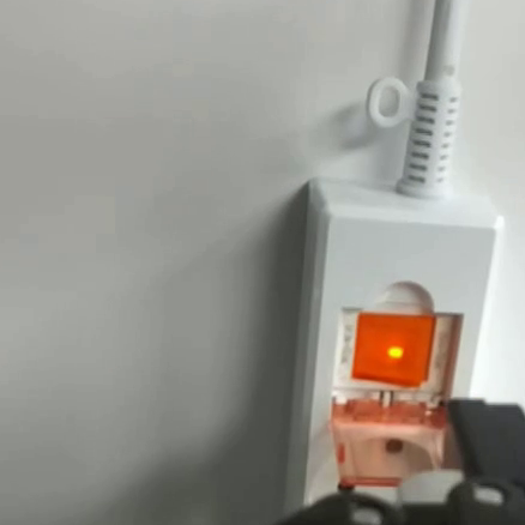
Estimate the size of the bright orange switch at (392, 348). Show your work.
True size: about 2.1 cm
Endpoints: (354, 344), (431, 352)
Size in the image = sqrt((431 - 354)^2 + (352 - 344)^2) = 77 px
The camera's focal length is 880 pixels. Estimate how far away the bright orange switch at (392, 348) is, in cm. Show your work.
Depth = focal length * true size / size in the image = 880 * 2.1 / 77 = 24.0 cm
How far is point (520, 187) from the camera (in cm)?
26.0
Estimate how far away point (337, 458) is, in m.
0.248
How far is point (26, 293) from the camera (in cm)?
25.9
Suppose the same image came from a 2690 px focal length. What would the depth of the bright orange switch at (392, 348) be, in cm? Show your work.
Depth = focal length * true size / size in the image = 2690 * 2.1 / 77 = 73.4 cm
